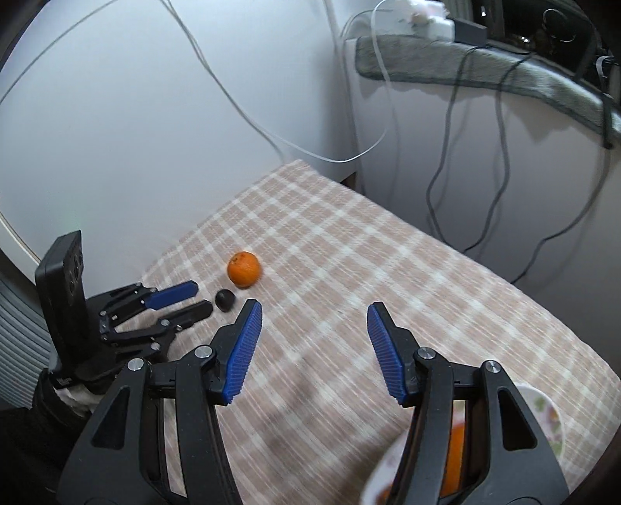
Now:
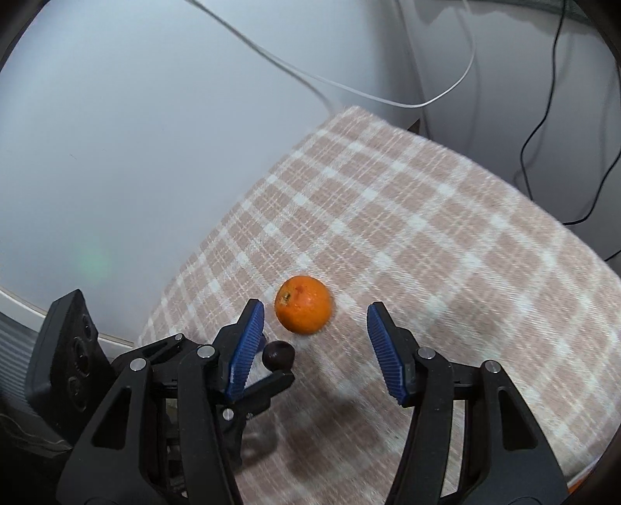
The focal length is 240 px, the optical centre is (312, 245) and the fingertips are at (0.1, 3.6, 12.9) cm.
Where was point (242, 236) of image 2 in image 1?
[211, 235]
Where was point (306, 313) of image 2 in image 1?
[244, 269]
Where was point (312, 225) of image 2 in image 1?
[257, 230]
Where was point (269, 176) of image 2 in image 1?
[234, 199]
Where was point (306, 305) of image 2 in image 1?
[245, 264]
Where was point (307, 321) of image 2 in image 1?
[245, 274]
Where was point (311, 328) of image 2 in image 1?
[247, 281]
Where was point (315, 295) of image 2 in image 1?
[251, 260]
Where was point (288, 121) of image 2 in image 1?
[252, 165]
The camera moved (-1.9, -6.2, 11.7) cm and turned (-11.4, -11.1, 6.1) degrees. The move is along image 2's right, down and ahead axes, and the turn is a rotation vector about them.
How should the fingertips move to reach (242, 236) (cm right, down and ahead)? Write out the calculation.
In image 1: (211, 235)
Lens distortion: small
Without the rotation = (211, 235) rotated by (11.4, 11.1, -6.1) degrees = (258, 196)
Disparity in y = 196 - 236 = -40 px
Pixels from centre = 196 - 245 = -49 px
Depth = (focal length * move down - pixels from centre * move ahead) / disparity = (240 * (-6.2) - (-49) * 11.7) / (-40) = (-1488 - (-573.3)) / (-40) = -914.7 / (-40) = 22.9 cm
Right of the camera: about -6.9 cm
Down from the camera: about -0.9 cm
Offset = (right, down, depth) - fingertips = (-6.9, -0.9, 22.9) - (0.1, 3.6, 12.9) = (-7.0, -4.5, 10.0) cm
Would the fingertips close on that exact spot? no
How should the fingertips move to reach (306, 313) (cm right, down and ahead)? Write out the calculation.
In image 1: (244, 269)
Lens distortion: small
Without the rotation = (244, 269) rotated by (11.4, 11.1, -6.1) degrees = (293, 225)
Disparity in y = 225 - 313 = -88 px
Pixels from centre = 225 - 245 = -20 px
Depth = (focal length * move down - pixels from centre * move ahead) / disparity = (240 * (-6.2) - (-20) * 11.7) / (-88) = (-1488 - (-234)) / (-88) = -1254 / (-88) = 14.2 cm
Right of the camera: about -0.4 cm
Down from the camera: about 4.2 cm
Offset = (right, down, depth) - fingertips = (-0.4, 4.2, 14.2) - (0.1, 3.6, 12.9) = (-0.5, 0.6, 1.3) cm
Would the fingertips close on that exact spot? maybe
